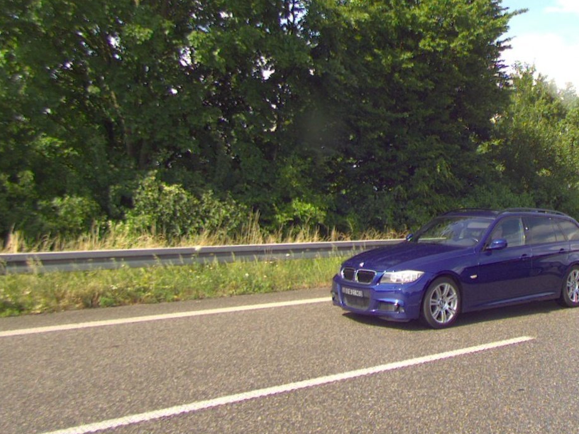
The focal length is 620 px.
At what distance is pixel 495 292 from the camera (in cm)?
784

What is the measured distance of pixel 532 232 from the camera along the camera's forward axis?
27.6 ft

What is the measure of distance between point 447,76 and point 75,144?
9.95 metres

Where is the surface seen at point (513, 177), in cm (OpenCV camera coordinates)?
(825, -141, 2213)

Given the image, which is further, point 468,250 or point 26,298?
point 26,298

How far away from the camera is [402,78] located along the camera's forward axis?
52.4 ft

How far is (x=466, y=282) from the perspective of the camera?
7569 mm

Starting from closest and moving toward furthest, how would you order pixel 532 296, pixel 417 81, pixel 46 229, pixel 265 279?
pixel 532 296 → pixel 265 279 → pixel 46 229 → pixel 417 81

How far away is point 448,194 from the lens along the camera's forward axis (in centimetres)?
1876

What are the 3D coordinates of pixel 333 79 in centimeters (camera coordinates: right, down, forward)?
(123, -363, 1705)

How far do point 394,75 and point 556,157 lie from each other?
9154mm

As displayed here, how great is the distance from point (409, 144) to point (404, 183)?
1.19 meters

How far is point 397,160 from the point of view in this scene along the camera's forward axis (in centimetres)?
1812

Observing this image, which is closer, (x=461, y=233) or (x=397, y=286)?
(x=397, y=286)

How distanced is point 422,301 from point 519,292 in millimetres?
1696

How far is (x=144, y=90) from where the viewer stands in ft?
47.1

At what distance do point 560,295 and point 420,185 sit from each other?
8.77 meters

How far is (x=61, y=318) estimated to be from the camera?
8.61m

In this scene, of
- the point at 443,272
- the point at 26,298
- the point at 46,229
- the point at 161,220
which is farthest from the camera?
the point at 161,220

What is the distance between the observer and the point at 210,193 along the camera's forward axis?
14071 mm

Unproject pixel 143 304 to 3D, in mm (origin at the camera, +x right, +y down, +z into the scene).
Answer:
(-2075, 1231, 9496)

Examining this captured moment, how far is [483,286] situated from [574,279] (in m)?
2.14

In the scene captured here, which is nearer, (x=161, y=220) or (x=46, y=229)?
(x=46, y=229)
